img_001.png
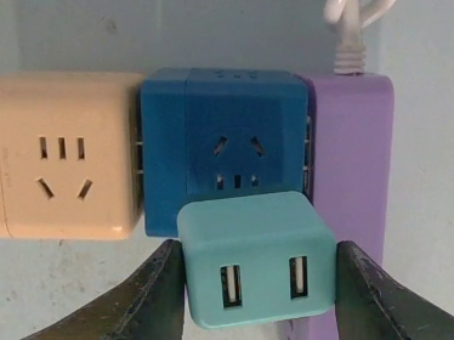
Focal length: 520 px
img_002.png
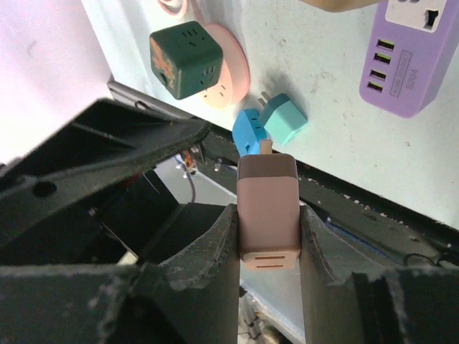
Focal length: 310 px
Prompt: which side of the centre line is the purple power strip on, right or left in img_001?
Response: right

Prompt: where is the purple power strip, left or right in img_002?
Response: right

